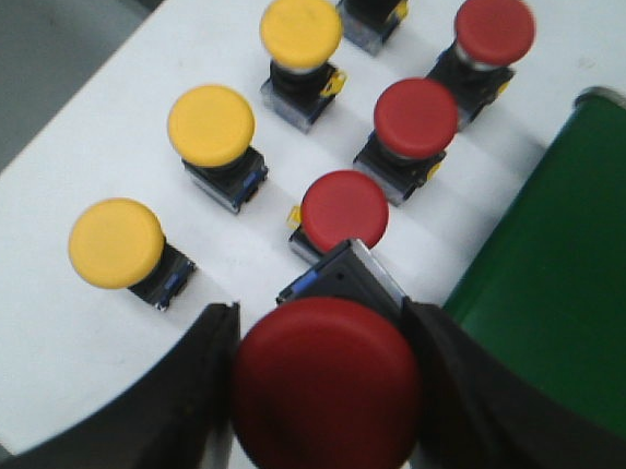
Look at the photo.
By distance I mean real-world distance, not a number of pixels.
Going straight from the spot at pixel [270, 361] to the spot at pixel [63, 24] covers 51.9 in.
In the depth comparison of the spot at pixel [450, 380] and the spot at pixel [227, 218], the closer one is the spot at pixel [450, 380].
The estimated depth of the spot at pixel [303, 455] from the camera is 4.1 in.
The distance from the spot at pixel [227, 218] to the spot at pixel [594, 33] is 10.2 in.
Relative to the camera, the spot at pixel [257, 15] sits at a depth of 13.2 in.
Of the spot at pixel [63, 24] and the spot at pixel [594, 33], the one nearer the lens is the spot at pixel [594, 33].
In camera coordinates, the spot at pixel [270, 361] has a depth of 4.1 in.
